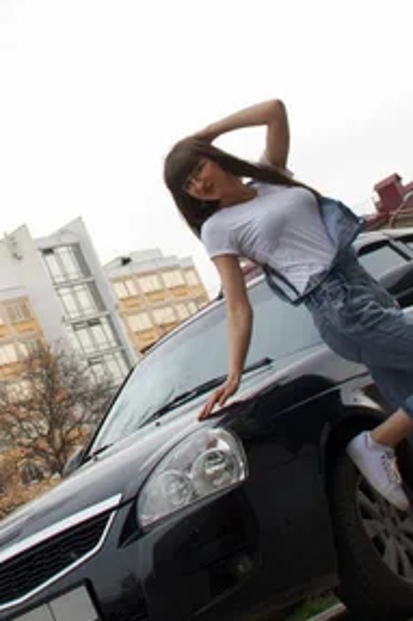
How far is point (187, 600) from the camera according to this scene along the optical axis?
4.76m

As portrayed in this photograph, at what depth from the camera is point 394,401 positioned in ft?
17.7

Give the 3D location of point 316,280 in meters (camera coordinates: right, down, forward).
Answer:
(0.38, -0.10, 5.31)

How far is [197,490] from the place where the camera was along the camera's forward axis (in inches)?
191

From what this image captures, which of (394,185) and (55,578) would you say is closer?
(55,578)

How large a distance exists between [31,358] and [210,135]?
57.0 metres

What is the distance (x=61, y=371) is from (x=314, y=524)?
186 ft

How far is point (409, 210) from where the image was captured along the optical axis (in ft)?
201

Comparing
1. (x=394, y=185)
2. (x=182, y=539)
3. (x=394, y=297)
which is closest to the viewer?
(x=182, y=539)

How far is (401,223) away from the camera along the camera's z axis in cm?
5792

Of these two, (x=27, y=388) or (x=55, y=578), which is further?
(x=27, y=388)

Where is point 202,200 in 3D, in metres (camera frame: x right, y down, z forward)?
(-0.02, -0.39, 5.43)

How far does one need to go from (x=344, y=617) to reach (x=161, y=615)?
2.01m

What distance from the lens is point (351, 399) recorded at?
540 cm

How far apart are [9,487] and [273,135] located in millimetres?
58106

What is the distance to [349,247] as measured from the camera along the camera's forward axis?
5385 mm

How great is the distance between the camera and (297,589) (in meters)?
4.91

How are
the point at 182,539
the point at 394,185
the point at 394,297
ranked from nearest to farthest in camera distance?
1. the point at 182,539
2. the point at 394,297
3. the point at 394,185

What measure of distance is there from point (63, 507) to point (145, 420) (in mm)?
981

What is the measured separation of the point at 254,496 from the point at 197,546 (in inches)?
9.9

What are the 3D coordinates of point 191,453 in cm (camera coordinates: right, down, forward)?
(-5, 46, 493)

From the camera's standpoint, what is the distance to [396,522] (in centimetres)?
535

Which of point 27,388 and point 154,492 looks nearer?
point 154,492
